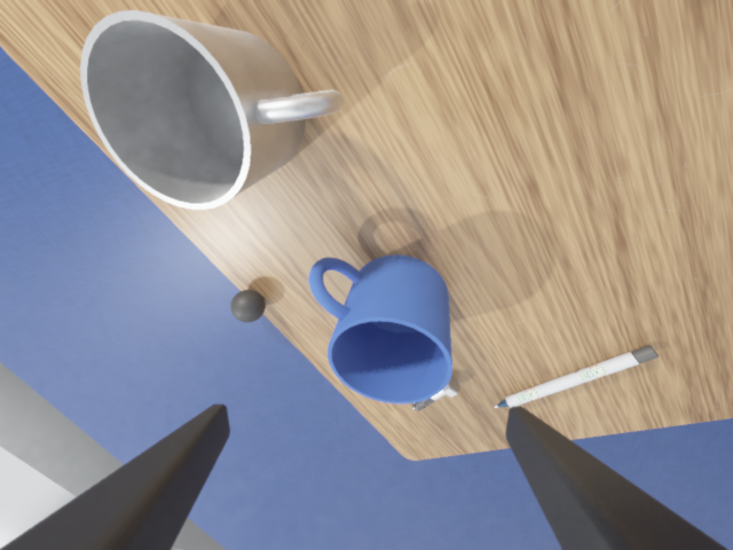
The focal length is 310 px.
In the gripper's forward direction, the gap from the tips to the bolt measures 18.4 centimeters.
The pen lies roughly 26.9 centimeters from the fingertips.
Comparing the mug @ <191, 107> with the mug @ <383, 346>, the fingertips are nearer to the mug @ <383, 346>.
